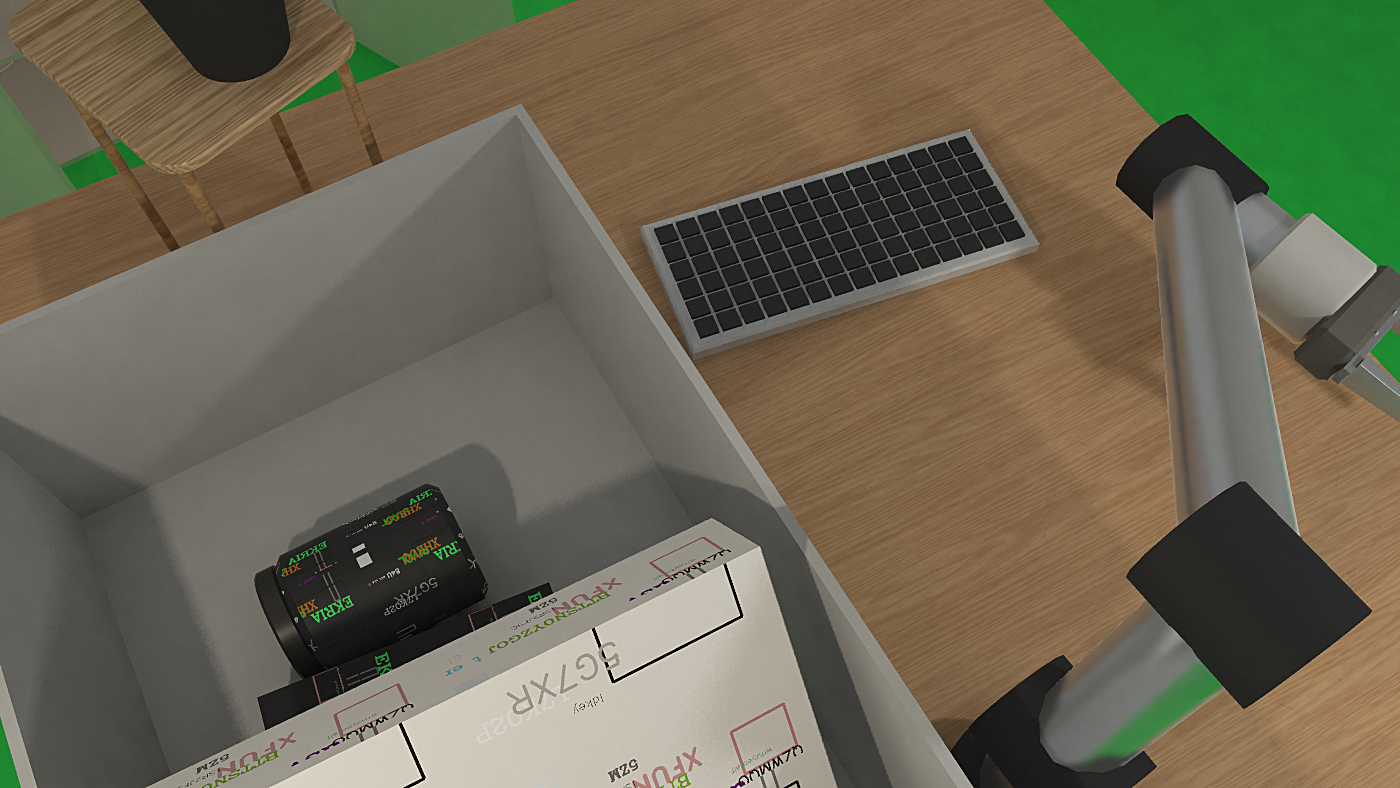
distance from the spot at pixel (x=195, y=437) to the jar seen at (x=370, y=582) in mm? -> 210
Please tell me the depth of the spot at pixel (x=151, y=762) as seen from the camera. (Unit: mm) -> 781
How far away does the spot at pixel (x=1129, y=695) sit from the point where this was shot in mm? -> 596
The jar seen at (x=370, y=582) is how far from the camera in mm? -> 783
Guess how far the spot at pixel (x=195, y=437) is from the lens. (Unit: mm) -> 891
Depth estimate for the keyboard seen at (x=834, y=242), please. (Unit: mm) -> 996
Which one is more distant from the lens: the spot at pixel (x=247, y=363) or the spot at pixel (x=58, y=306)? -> spot at pixel (x=247, y=363)
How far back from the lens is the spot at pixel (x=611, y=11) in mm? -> 1146
